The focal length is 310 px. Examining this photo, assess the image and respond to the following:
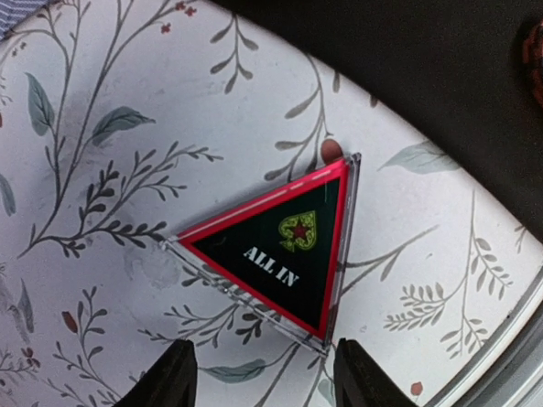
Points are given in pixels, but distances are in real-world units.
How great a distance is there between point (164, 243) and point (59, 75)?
8.1 centimetres

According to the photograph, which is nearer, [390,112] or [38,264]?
[390,112]

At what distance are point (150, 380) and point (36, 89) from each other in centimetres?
12.1

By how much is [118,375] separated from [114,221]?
2.97 inches

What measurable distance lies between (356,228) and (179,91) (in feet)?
0.24

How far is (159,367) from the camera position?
0.241 ft

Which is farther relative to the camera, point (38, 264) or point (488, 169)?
point (38, 264)

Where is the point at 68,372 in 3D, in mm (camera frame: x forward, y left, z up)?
(122, 105, -89)

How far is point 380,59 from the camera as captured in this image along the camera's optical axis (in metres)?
0.09

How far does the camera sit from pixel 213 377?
11.3cm

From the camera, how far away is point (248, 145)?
0.320 feet

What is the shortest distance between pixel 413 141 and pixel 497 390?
5.45 inches

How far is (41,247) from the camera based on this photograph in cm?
11.1

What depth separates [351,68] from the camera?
8.7cm

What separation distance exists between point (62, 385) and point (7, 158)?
122 mm

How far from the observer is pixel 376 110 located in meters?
0.09

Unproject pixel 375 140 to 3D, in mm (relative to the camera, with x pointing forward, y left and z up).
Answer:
(94, -33, 20)

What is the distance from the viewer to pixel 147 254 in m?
0.11

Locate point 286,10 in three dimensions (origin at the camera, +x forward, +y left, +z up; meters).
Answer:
(0.086, -0.005, 0.061)

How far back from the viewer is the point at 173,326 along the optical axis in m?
0.11

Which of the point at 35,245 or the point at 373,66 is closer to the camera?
the point at 373,66
